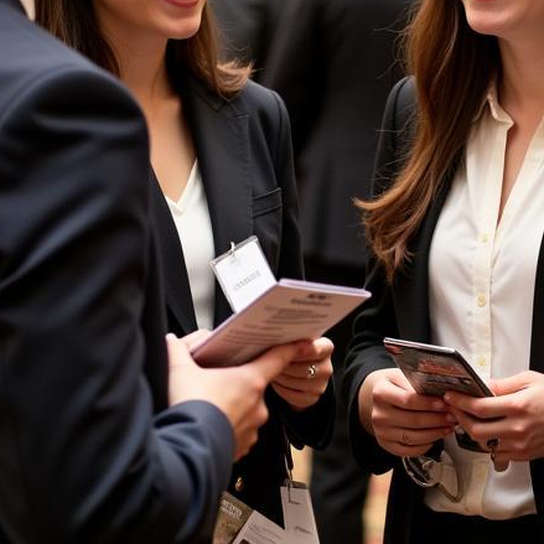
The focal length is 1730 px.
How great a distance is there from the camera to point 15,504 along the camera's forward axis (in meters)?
1.48

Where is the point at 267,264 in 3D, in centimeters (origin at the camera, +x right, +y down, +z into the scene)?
(-1, -1, 248)

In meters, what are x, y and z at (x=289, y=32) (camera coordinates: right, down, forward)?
(0.05, -0.69, 4.99)

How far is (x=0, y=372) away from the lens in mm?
1449

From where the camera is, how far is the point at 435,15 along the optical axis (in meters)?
2.66

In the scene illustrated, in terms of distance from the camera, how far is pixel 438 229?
2528 mm

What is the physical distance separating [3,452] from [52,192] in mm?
222

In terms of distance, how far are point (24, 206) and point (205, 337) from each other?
428mm

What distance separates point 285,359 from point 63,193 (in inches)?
18.7

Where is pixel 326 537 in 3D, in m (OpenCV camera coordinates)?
(0.14, 0.69, 4.57)

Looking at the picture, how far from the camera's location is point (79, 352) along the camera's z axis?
4.75 feet

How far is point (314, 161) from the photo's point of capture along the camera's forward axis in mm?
5009

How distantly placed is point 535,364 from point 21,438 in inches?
42.5

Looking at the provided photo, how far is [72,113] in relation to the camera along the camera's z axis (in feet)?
4.83

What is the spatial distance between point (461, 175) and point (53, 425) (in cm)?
126

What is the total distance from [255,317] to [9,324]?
0.38 m

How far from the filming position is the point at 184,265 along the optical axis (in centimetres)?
243

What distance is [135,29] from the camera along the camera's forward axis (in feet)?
8.36
